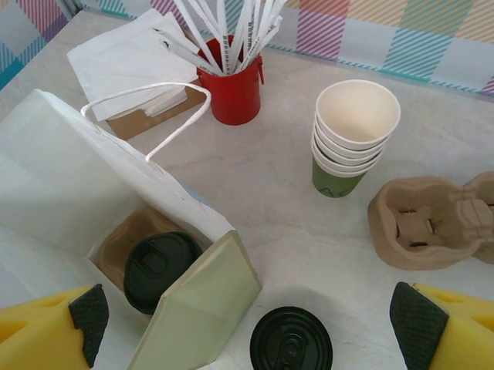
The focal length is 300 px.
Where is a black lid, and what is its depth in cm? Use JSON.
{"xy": [289, 341], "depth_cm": 34.7}
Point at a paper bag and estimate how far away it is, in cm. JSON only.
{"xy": [72, 180], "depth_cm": 31.6}
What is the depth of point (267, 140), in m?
0.525
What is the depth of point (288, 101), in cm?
56.1
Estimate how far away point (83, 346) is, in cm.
8.2
